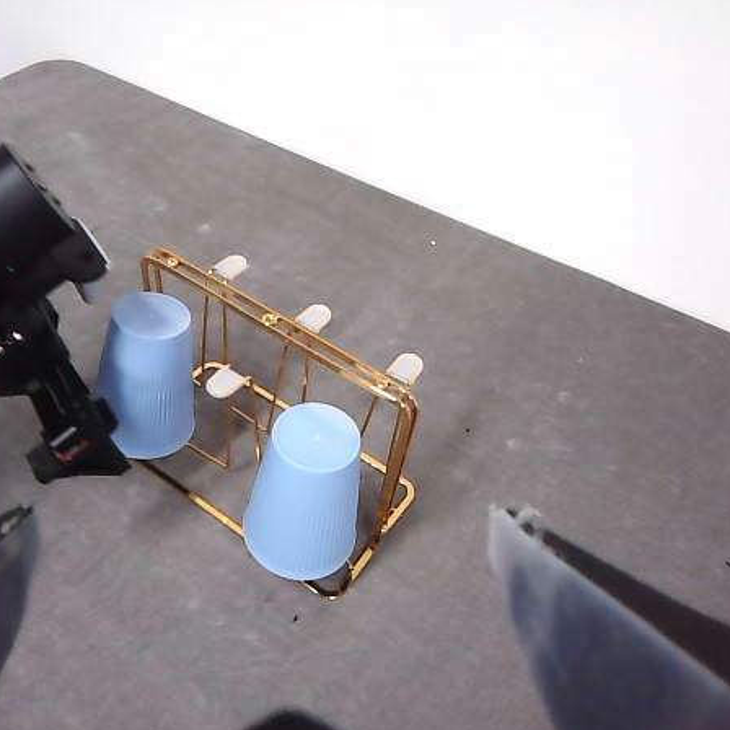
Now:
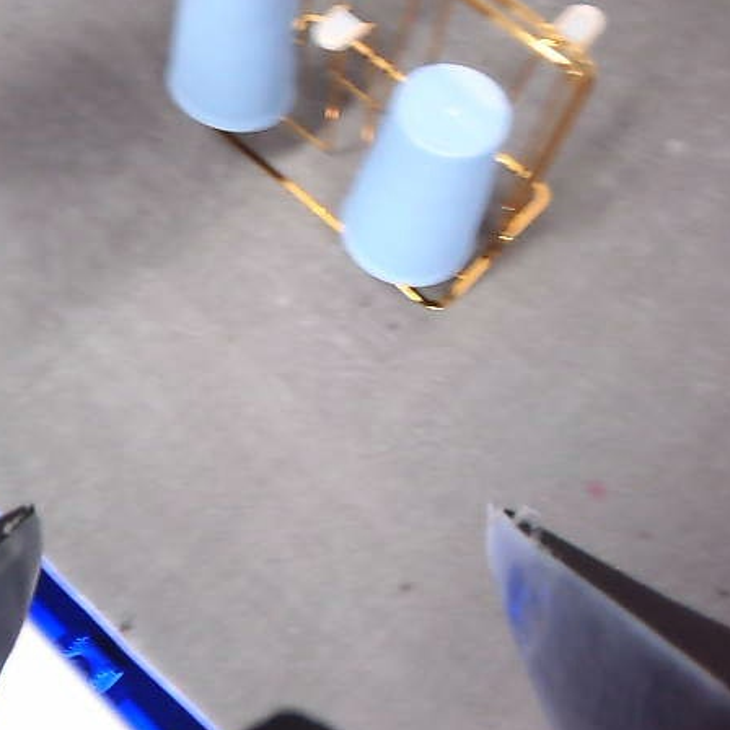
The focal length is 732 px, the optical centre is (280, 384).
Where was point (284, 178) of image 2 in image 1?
[191, 493]
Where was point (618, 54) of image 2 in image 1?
[453, 377]
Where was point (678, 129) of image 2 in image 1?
[510, 430]
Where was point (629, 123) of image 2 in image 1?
[470, 428]
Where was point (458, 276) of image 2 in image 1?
[349, 566]
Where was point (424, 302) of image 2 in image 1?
[320, 593]
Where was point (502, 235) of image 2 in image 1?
[382, 528]
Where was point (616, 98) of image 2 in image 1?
[457, 410]
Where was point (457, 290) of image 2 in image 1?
[348, 580]
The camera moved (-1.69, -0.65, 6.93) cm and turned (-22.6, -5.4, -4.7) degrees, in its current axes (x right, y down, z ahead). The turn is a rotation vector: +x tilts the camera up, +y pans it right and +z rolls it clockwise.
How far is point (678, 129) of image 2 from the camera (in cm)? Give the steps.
Same point in image 1: (510, 430)
Lens distortion: small
Without the rotation = (510, 430) rotated by (22.6, 5.4, 4.7) degrees = (611, 152)
Shift in x = 611 - 678 = -67 px
Pixels from centre = 611 - 280 = 331 px
Depth = (focal length × move right - pixels from centre × move ahead) / shift = (732 × (-1.69) - 331 × 6.93) / (-67) = (-1237.08 - 2293.83) / (-67) = -3530.91 / (-67) = 52.7 cm
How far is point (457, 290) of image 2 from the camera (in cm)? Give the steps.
Same point in image 1: (348, 580)
Lens distortion: small
Without the rotation = (348, 580) rotated by (22.6, 5.4, 4.7) degrees = (412, 295)
Shift in x = 412 - 457 = -45 px
Pixels from centre = 412 - 280 = 132 px
Depth = (focal length × move right - pixels from centre × move ahead) / shift = (732 × (-1.69) - 132 × 6.93) / (-45) = (-1237.08 - 914.76) / (-45) = -2151.84 / (-45) = 47.8 cm
